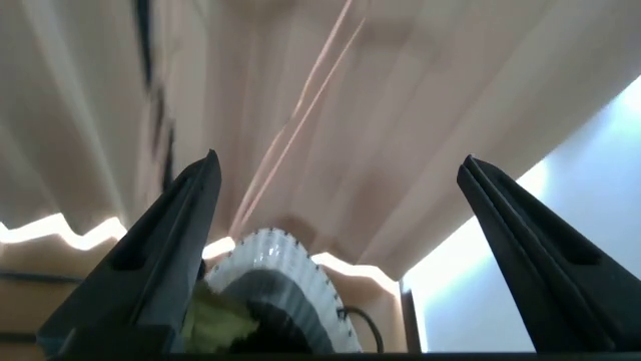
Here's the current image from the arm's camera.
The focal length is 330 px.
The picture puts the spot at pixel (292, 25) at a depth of 0.66 m.
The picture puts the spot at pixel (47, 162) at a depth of 0.91 m.
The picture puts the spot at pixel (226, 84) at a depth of 0.74 m.
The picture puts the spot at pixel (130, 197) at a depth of 1.09 m.
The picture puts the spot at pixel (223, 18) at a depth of 0.62 m.
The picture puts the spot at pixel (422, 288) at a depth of 1.19 m.
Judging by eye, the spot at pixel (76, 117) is 0.77 m from the camera.
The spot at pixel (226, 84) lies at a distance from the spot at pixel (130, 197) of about 0.61 m.
